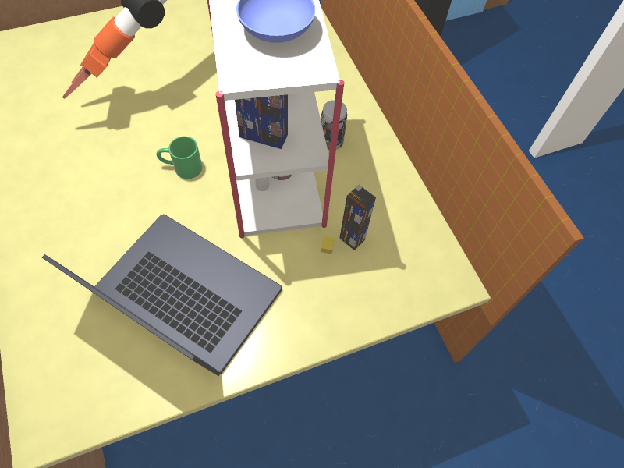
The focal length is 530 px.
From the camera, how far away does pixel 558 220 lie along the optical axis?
1043 mm

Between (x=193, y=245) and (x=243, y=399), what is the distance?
67.1cm

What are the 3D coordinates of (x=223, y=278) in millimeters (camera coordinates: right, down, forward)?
(-198, 100, 1185)

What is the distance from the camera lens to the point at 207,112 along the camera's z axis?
4.710ft

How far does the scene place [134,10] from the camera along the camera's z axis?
1.163m

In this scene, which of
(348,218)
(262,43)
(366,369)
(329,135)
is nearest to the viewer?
(262,43)

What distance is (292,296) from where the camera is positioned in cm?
118.4

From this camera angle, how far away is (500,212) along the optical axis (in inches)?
48.41

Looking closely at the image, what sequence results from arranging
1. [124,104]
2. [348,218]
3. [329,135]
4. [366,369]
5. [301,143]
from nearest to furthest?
[301,143] → [348,218] → [329,135] → [124,104] → [366,369]

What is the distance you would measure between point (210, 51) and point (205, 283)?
0.745m

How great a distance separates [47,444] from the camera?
101.6 centimetres

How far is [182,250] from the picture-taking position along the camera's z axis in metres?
1.215

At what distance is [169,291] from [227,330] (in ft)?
0.522

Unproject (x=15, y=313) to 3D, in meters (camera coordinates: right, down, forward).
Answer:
(-0.638, 0.172, 1.140)

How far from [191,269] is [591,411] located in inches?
53.49

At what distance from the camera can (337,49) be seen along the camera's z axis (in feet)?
5.164

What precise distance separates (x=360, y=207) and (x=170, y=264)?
0.451 meters

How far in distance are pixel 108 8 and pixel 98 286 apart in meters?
0.939

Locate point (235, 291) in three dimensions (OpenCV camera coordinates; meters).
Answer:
(-0.170, 0.127, 1.171)

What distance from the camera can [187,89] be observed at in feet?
4.837

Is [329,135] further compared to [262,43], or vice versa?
[329,135]

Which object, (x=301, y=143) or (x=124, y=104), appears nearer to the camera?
(x=301, y=143)
